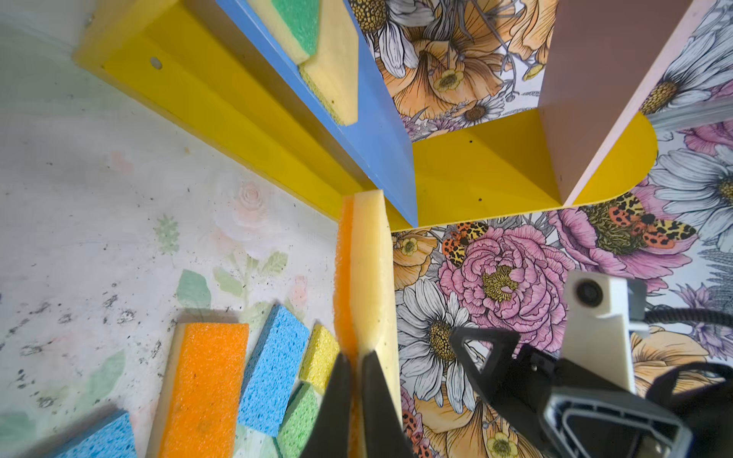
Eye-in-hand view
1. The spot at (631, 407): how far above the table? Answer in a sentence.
Its height is 12.7 inches.
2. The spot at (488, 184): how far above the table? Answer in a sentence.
Its height is 11.3 inches.
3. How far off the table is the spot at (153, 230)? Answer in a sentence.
It's 0.0 inches up.
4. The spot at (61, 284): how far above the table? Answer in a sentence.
It's 0.0 inches up.
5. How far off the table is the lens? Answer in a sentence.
The camera is at 10.1 inches.
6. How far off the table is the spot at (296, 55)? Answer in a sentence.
Its height is 5.9 inches.
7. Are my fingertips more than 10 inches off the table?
No
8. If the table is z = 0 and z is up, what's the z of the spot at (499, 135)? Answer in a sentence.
Its height is 12.7 inches.
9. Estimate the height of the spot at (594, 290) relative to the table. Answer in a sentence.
It's 13.1 inches up.
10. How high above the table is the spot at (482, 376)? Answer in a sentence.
Its height is 9.6 inches.
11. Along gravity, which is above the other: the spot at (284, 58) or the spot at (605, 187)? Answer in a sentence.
The spot at (605, 187) is higher.
